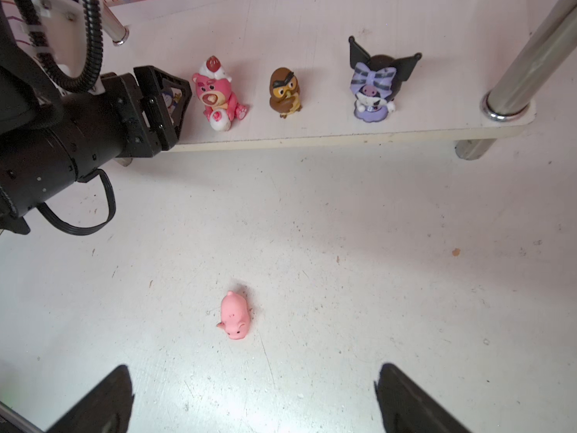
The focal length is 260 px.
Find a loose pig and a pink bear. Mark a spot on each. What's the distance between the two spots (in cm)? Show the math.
Loose pig: at (235, 316), depth ≈ 28.9 cm
Pink bear: at (218, 92), depth ≈ 26.6 cm
Offset across the image ≈ 22.1 cm
Depth offset = 28.9 - 26.6 = 2.3 cm
Straight-line distance = √(offset across the image² + depth offset²) = √(22.1² + 2.3²) = 22.2 cm
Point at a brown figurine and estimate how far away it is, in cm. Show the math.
Pixel: (285, 92)
Opposite edges: (269, 94), (300, 91)
Apparent span = √((300 - 269)² + (94 - 91)²) = 31 px
Physical span ≈ 3.0 cm
Distance from the camera = focal length · physical span / apparent span = 260 · 3.0 / 31 = 25.2 cm
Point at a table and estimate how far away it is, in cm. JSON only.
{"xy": [416, 260], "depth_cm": 26.9}
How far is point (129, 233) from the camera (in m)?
0.395
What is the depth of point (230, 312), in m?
0.291
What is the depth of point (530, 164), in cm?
25.8
